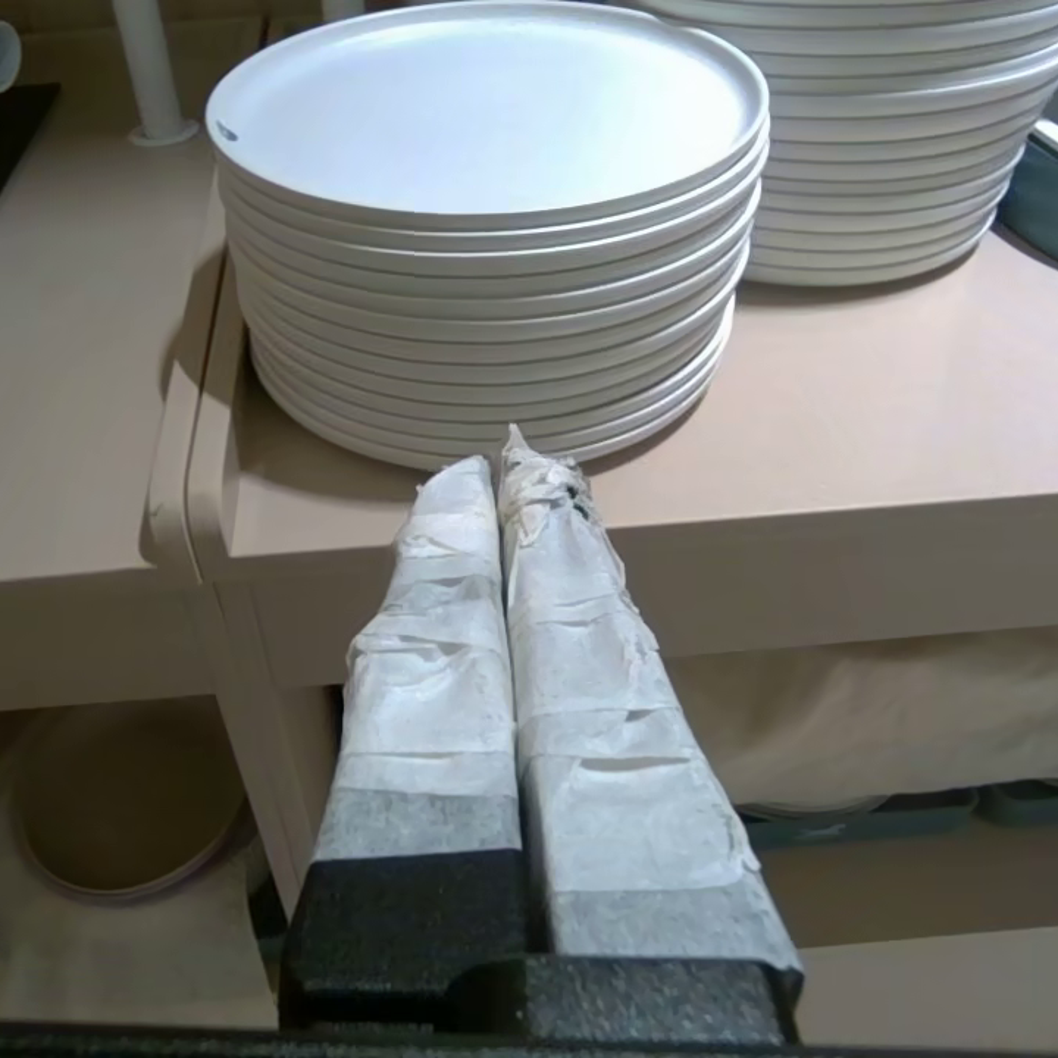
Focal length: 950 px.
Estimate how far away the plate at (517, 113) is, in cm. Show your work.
True size: about 22.9 cm
Edges: (209, 132), (765, 98)
Size in the image = sqrt((765 - 209)^2 + (132 - 98)^2) = 557 px
Distance = focal length * true size / size in the image = 950 * 22.9 / 557 = 39.1 cm
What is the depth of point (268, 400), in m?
0.451
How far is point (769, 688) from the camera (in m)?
0.644
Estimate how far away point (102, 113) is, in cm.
73.9
